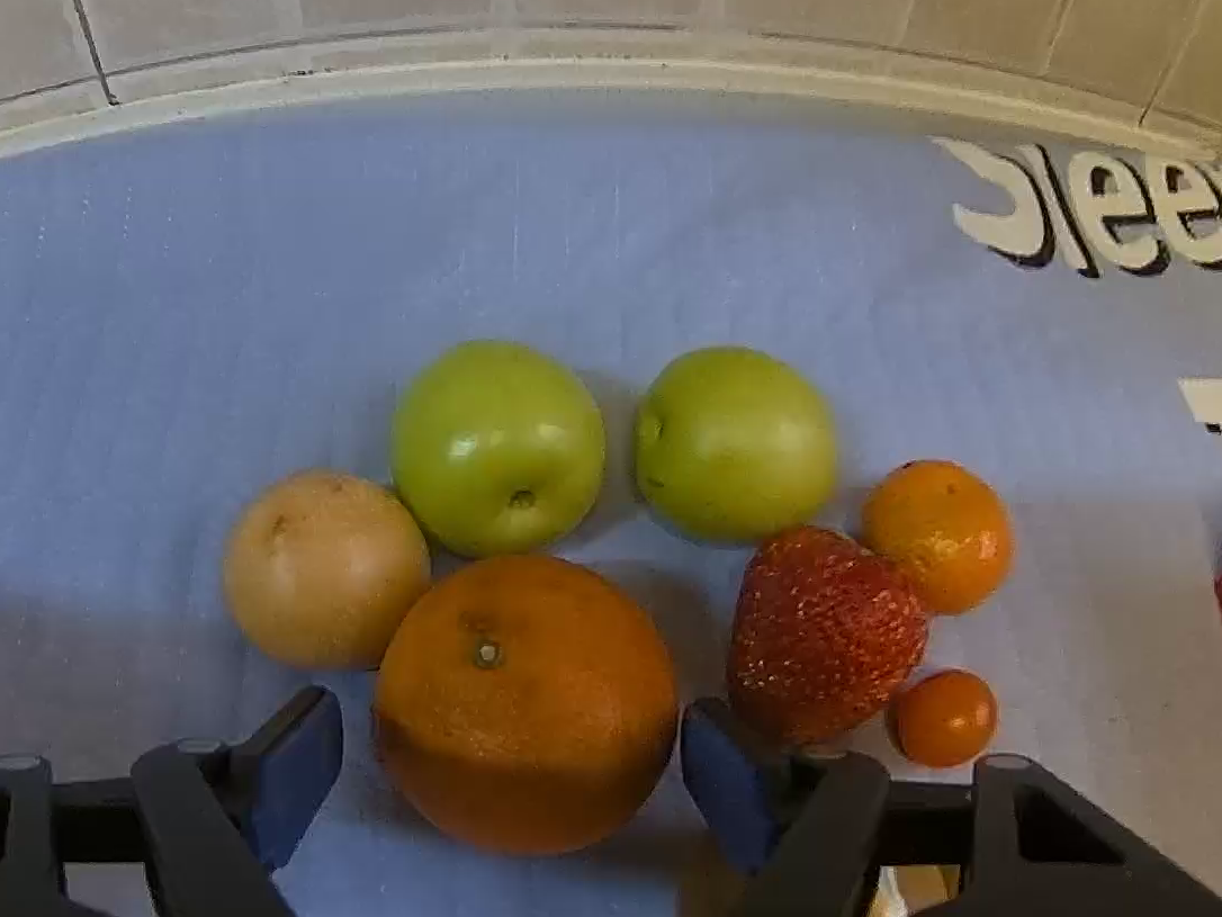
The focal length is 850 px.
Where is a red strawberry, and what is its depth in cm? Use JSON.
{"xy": [833, 627], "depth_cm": 16.5}
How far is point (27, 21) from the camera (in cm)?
22.8
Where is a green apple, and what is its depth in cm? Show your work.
Position in the image: (495, 429)
Opposite edges: (392, 448), (604, 448)
Size in the image = 604 - 392 = 212 px
Real size ≈ 4.7 cm
Depth = focal length * real size / size in the image = 850 * 4.7 / 212 = 18.8 cm
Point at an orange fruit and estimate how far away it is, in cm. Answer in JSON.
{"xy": [526, 713], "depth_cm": 13.8}
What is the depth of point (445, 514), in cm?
18.1
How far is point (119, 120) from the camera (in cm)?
26.6
